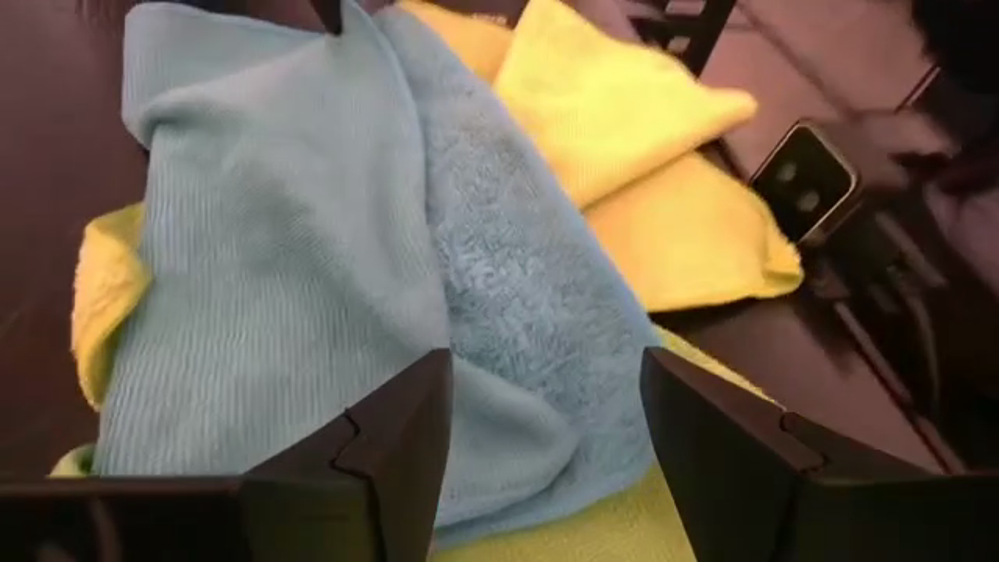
Query: I need to line up with the cloth @ (615,111). How far sideways?
Result: 4.8 centimetres to the right to line up with the cloth @ (615,111).
Query: Based on this wrist cam shot, is the turquoise towel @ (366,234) left of where the TCP is now?
Result: Yes.
Query: how far forward along the tool axis is the turquoise towel relative to the finger tips
Result: 8.0 centimetres ahead.
Query: How far ahead of your fingertips is the cloth @ (615,111), counting only the way the gripper faces?
Result: Approximately 18.5 centimetres.
